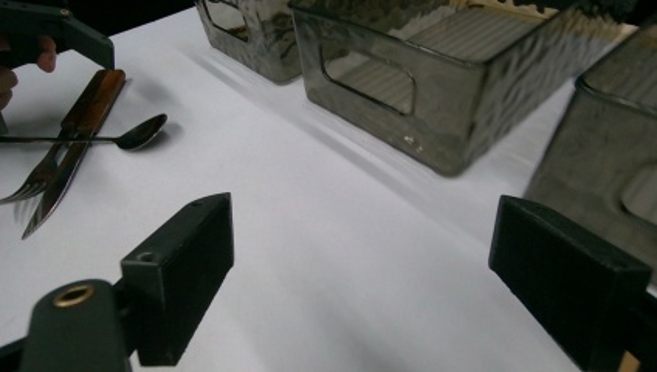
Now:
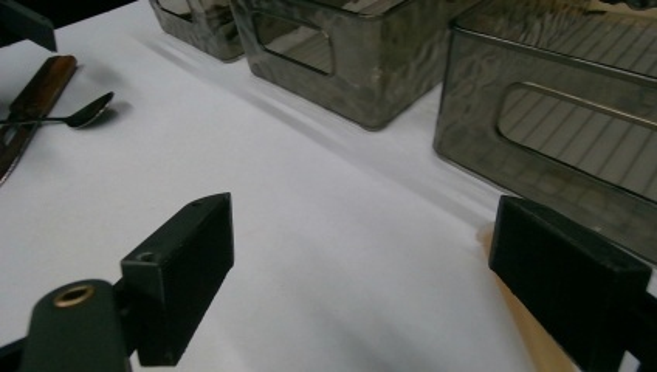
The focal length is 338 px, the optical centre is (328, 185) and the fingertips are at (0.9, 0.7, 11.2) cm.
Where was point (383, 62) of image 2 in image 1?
[474, 110]
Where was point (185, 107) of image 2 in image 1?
[239, 133]
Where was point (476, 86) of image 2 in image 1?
[597, 151]
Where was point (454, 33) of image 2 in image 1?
[580, 92]
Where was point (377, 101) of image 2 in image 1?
[459, 148]
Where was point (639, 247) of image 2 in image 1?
out of view
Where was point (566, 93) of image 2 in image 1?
out of view
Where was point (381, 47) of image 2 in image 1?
[476, 96]
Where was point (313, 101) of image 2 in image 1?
[380, 138]
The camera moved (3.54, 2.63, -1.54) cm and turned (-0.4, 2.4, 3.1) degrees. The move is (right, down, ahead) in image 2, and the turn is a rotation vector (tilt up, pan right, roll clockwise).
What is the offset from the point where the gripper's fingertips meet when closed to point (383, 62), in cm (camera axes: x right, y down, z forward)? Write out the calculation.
In image 1: (474, 110)
Lens distortion: small
Corrected for the turn = (474, 110) rotated by (0.4, -2.4, -3.1) degrees = (453, 101)
Disparity in x = 453 - 383 = 70 px
Pixels from centre = 453 - 328 = 125 px
Depth = (focal length · move right - pixels from centre · move ahead) / disparity = (338 · 3.54 - 125 · (-1.54)) / 70 = (1196.52 - (-192.5)) / 70 = 1389.02 / 70 = 19.8 cm
Right of the camera = (x - centre x) · depth / focal length = (383 - 328) · 19.8 / 338 = 3.2 cm
Down from the camera = (y - centre y) · depth / focal length = (62 - 185) · 19.8 / 338 = -7.2 cm
Offset = (right, down, depth) - fingertips = (3.2, -7.2, 19.8) - (0.9, 0.7, 11.2) = (2.3, -7.9, 8.6) cm
Between the fingers? no
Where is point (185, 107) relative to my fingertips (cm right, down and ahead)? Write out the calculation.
In image 1: (239, 133)
Lens distortion: small
Corrected for the turn = (239, 133) rotated by (0.4, -2.4, -3.1) degrees = (221, 135)
Disparity in x = 221 - 185 = 36 px
Pixels from centre = 221 - 328 = -107 px
Depth = (focal length · move right - pixels from centre · move ahead) / disparity = (338 · 3.54 - (-107) · (-1.54)) / 36 = (1196.52 - 164.78) / 36 = 1031.74 / 36 = 28.7 cm
Right of the camera = (x - centre x) · depth / focal length = (185 - 328) · 28.7 / 338 = -12.1 cm
Down from the camera = (y - centre y) · depth / focal length = (107 - 185) · 28.7 / 338 = -6.6 cm
Offset = (right, down, depth) - fingertips = (-12.1, -6.6, 28.7) - (0.9, 0.7, 11.2) = (-13.0, -7.3, 17.5) cm
Between the fingers? no
